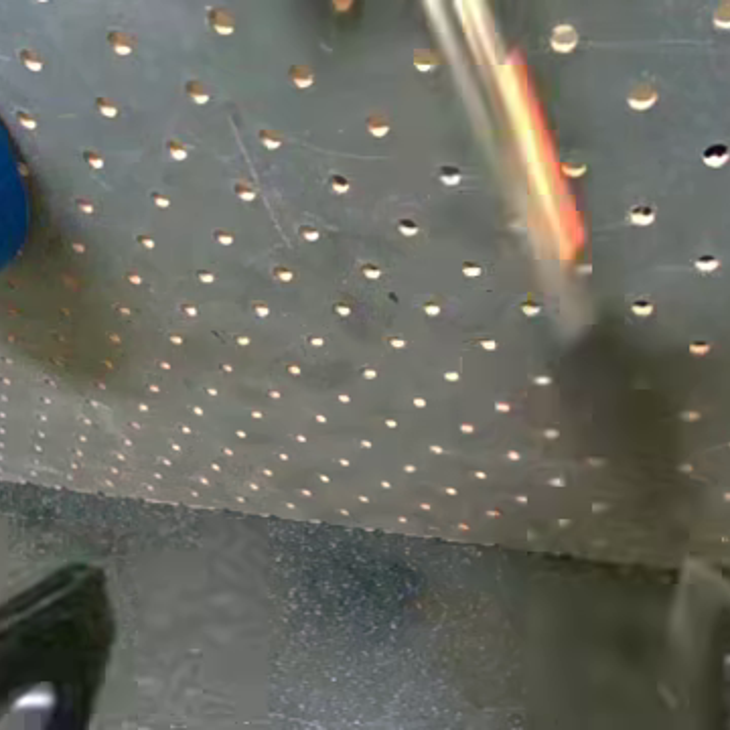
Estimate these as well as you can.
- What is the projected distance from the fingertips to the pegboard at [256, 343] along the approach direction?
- about 12 cm
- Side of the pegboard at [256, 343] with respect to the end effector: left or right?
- left
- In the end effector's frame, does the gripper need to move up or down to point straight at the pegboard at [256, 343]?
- down
